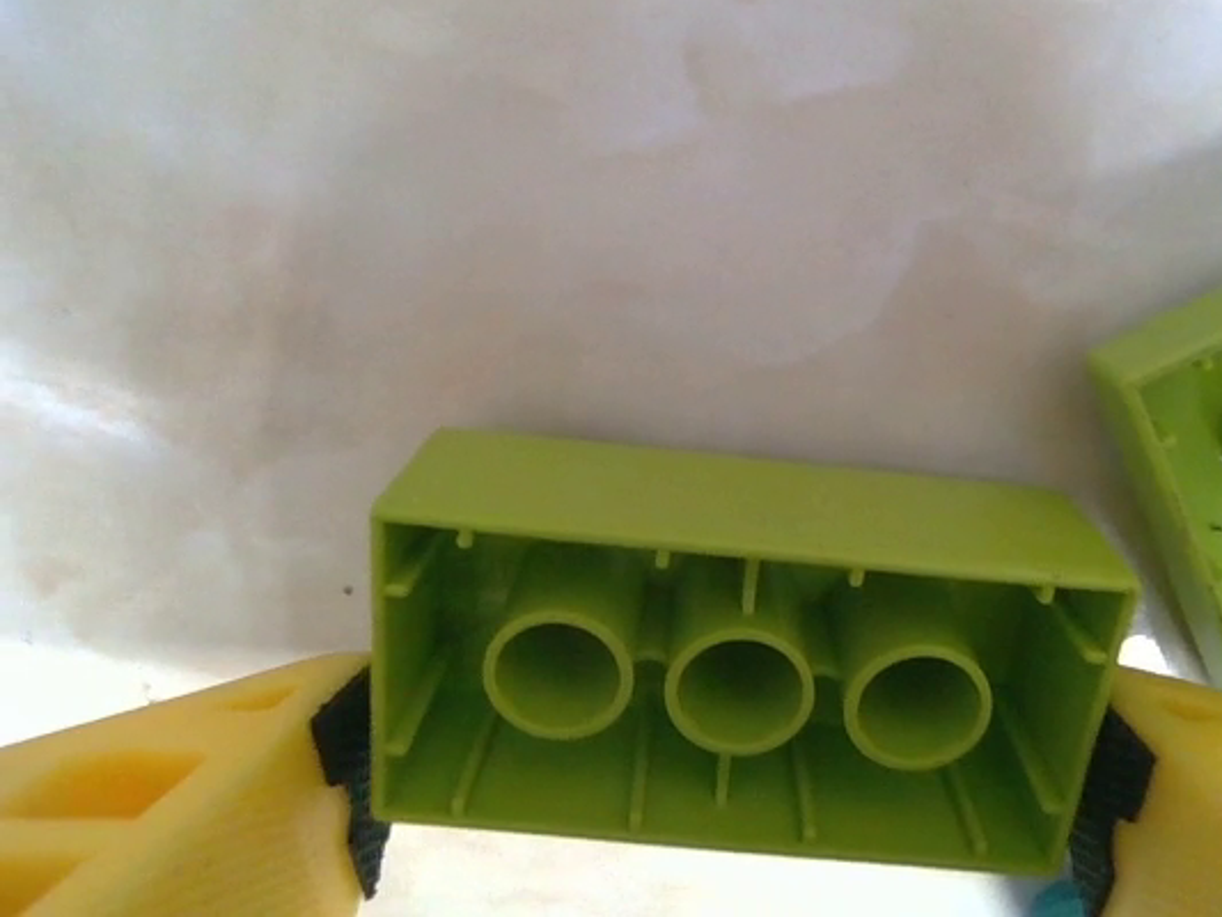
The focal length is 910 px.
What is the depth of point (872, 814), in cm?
8.4
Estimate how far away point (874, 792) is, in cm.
8.6
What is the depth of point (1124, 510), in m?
0.097
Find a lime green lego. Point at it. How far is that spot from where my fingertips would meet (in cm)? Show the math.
Where the fingertips would meet: pixel (726, 703), depth ≈ 9.4 cm
Lime green lego: pixel (638, 643), depth ≈ 8.2 cm
Ahead = object depth - fingertip depth = 8.2 - 9.4 = -1.2 cm
Right of the fingertips ≈ -0.8 cm
Down from the fingertips ≈ -1.0 cm
Distance = sqrt(ahead^2 + right^2 + down^2) = sqrt((-1.2)^2 + (-0.8)^2 + (-1.0)^2) = 1.8 cm
